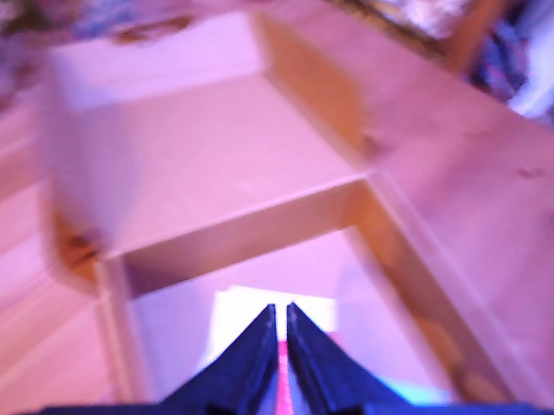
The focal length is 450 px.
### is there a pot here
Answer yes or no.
no

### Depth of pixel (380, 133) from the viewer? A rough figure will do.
~439 mm

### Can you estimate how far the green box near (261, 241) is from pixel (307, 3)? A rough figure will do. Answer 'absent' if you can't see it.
absent

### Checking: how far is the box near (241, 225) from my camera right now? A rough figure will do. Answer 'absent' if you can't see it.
~304 mm

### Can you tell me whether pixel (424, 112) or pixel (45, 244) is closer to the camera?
pixel (45, 244)

